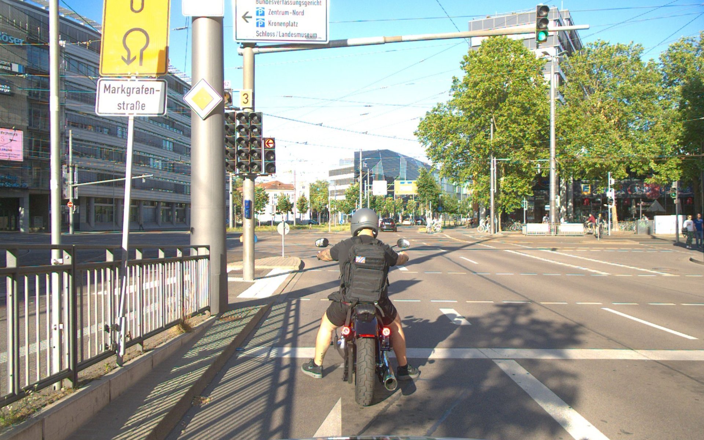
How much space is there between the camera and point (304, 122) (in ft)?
102

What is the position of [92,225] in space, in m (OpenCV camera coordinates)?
(-34.30, 1.11, 76.66)

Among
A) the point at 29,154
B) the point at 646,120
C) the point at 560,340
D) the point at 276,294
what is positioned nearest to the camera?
the point at 560,340

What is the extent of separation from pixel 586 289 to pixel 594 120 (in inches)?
2019

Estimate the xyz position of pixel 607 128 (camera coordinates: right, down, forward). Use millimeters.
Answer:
(25185, -8434, 59743)

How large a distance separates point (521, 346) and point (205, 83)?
18.3ft

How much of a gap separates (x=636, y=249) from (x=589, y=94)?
42.4 meters

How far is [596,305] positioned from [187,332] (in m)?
7.45

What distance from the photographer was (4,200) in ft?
233

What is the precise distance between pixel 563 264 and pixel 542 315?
1112cm

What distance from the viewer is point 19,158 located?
65590 millimetres

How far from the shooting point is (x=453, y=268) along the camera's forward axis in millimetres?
18280

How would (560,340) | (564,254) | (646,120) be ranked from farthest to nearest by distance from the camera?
(646,120), (564,254), (560,340)

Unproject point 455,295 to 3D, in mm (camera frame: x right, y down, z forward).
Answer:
(1944, 1500, 11810)

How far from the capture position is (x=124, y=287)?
12061 millimetres

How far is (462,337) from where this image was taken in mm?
7724

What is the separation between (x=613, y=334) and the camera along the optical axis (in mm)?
8072

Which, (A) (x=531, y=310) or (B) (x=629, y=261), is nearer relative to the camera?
(A) (x=531, y=310)

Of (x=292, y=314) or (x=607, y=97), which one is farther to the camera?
(x=607, y=97)

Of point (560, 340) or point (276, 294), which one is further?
point (276, 294)

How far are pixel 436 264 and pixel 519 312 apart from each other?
9.62 m

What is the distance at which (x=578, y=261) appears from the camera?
2153 centimetres

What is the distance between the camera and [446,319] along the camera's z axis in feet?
29.5
